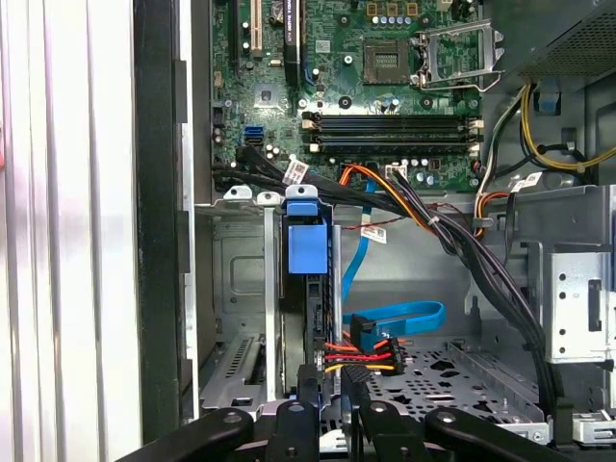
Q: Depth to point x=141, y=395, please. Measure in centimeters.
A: 19.1 cm
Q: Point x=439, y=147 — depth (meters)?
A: 0.334 m
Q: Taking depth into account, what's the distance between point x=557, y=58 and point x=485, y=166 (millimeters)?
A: 102 mm
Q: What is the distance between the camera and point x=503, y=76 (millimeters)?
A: 328 mm
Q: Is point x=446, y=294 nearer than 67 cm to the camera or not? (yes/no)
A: Yes
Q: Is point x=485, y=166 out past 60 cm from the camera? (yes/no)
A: No
